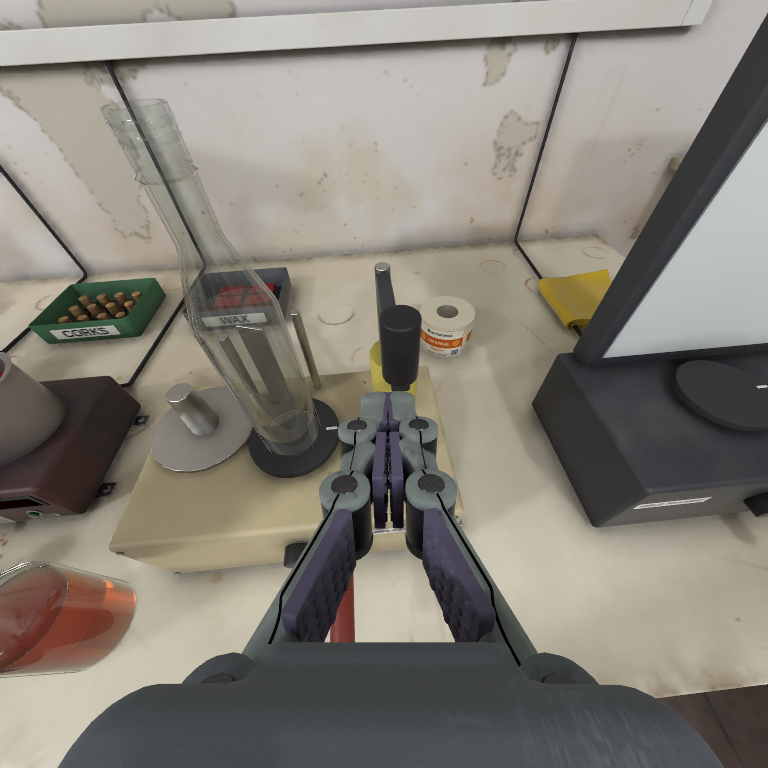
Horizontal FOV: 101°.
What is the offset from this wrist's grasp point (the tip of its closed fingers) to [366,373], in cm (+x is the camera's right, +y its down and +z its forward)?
(-2.6, -3.5, 28.1)

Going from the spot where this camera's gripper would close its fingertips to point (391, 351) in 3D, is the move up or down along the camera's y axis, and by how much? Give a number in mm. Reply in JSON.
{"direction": "up", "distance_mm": 38}

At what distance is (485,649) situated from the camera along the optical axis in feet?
0.153

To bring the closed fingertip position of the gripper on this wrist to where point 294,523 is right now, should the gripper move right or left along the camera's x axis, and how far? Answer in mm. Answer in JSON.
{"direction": "left", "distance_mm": 87}

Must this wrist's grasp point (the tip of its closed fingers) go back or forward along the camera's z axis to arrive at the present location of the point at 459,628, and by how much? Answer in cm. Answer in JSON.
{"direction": "back", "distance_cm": 6.8}

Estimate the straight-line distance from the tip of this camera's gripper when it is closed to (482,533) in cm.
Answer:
33.2

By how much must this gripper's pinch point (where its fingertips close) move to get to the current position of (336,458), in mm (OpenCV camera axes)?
(-54, 61, 201)

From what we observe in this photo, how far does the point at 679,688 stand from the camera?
30.0cm

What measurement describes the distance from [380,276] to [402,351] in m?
0.129

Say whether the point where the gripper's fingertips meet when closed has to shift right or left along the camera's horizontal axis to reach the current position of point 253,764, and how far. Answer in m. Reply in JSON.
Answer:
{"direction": "left", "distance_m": 0.016}

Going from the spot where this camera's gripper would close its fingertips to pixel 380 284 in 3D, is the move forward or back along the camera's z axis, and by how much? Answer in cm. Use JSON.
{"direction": "forward", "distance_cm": 12.0}

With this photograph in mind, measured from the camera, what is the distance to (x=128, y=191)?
726mm

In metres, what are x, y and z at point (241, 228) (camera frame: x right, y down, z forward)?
(-0.370, -0.404, 0.809)

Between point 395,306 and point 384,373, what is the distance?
0.040 metres

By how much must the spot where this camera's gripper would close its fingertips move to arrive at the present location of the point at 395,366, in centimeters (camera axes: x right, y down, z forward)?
(0.4, -3.0, 3.3)

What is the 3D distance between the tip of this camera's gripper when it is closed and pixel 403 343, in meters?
0.046

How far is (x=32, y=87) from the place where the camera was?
1.928ft

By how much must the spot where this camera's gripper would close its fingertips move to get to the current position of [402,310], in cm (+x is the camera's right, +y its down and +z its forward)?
(0.8, -5.9, 2.3)

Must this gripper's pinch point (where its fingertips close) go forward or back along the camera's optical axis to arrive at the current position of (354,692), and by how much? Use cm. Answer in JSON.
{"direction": "back", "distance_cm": 9.8}

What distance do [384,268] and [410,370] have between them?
0.426ft
